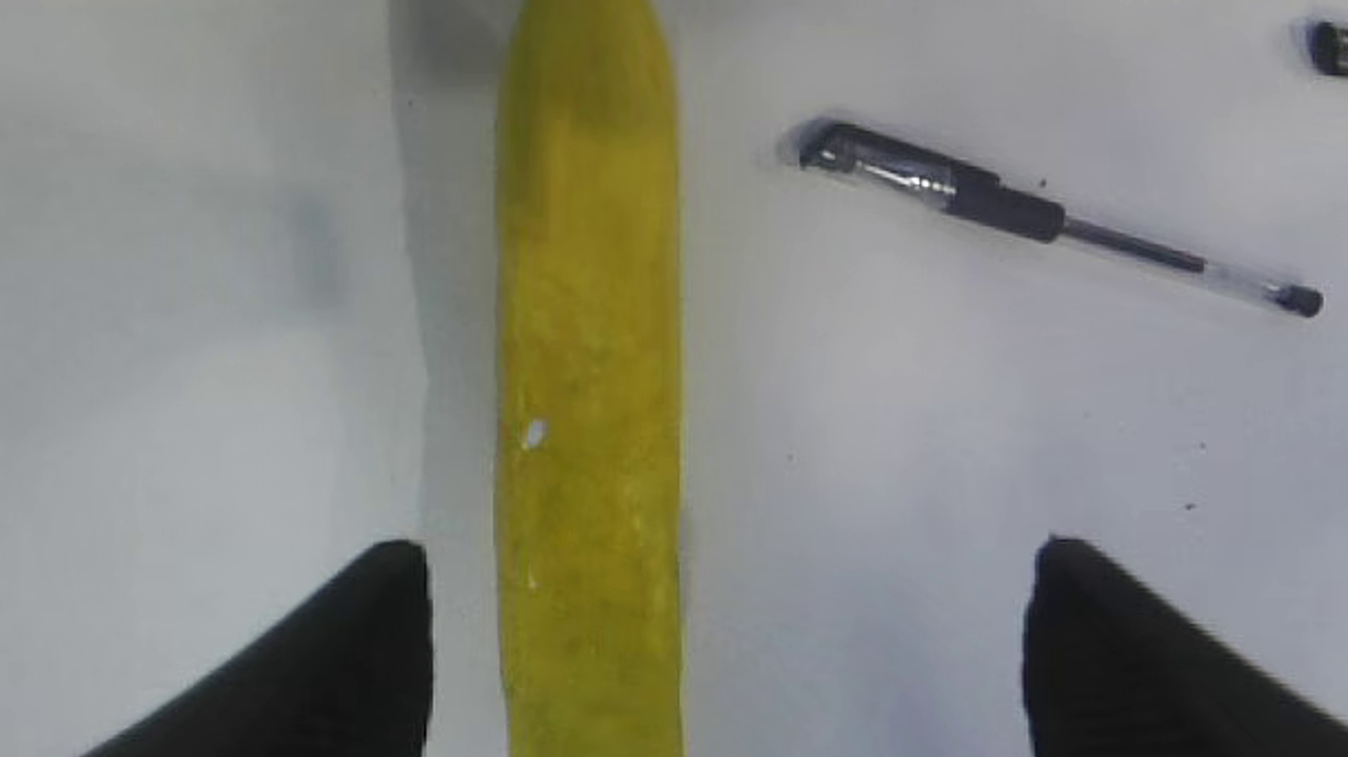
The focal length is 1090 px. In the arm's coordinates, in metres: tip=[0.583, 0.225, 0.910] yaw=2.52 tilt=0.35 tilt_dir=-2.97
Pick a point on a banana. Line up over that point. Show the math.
Banana: at (589, 223)
Spot straight below the gripper: (601, 430)
Error right in the picture ≈ -0.002 m
Error up in the picture ≈ 0.041 m
Picture right, in the arm's axes = (cos(yaw), sin(yaw)) = (cos(2.52), sin(2.52)) = (-0.813, 0.582)
Picture up, in the arm's axes = (-sin(yaw), cos(yaw)) = (-0.582, -0.813)
Move = error right × picture right + error up × picture up = -0.002 × (-0.813, 0.582) + 0.041 × (-0.582, -0.813) = (-0.022, -0.034) m
Target = tip + move = (0.583, 0.225) + (-0.022, -0.034) = (0.561, 0.191) m
Distance to move = √((-0.022)² + (-0.034)²) = 0.040 m
Lined up to begin with (within 0.02 m)? 0.040 ≥ 0.02, so no
